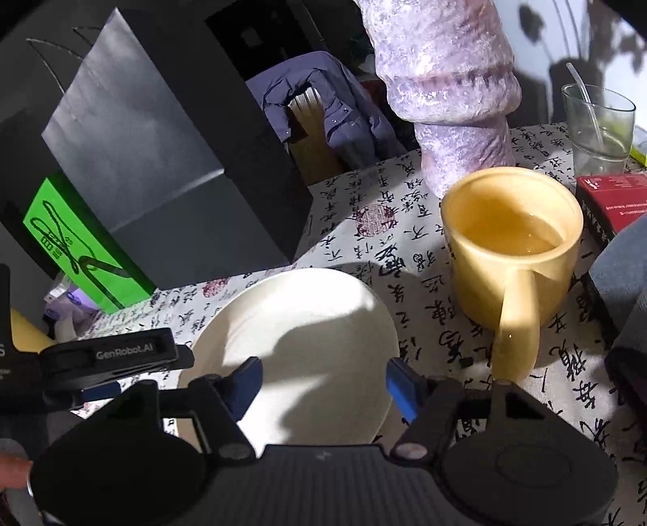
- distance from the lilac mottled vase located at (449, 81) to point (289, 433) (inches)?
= 12.1
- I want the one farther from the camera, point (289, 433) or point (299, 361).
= point (299, 361)
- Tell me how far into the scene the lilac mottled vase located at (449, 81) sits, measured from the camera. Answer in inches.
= 7.3
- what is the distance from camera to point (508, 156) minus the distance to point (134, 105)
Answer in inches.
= 1.8
